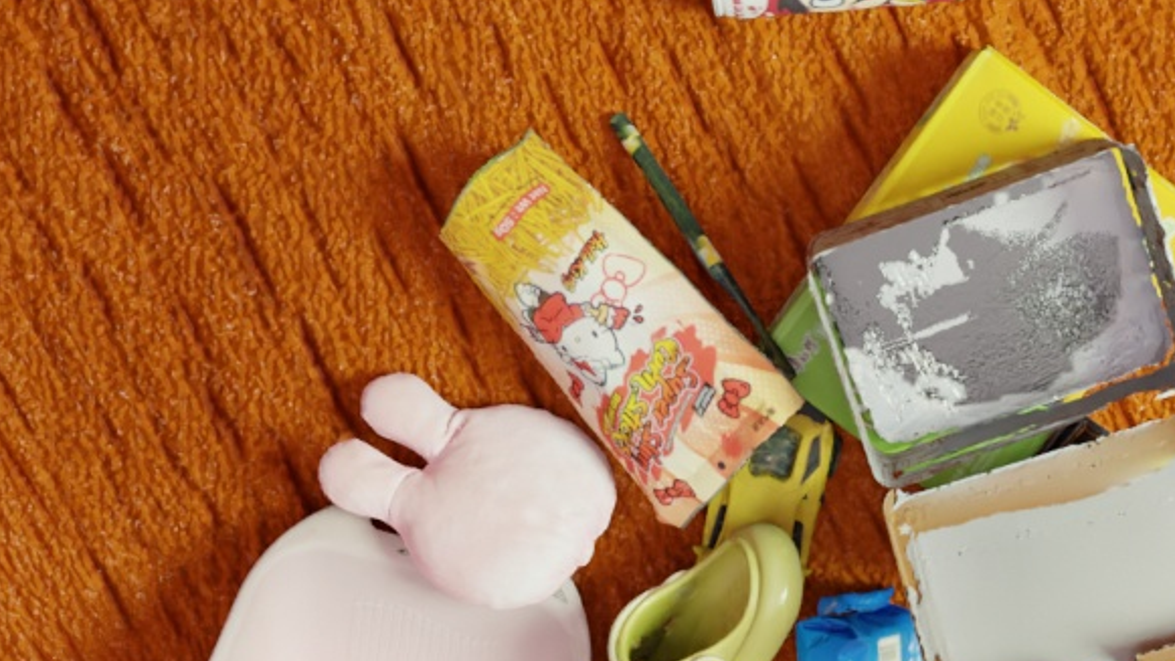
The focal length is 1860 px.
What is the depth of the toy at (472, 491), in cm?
104.9
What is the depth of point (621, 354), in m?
0.966
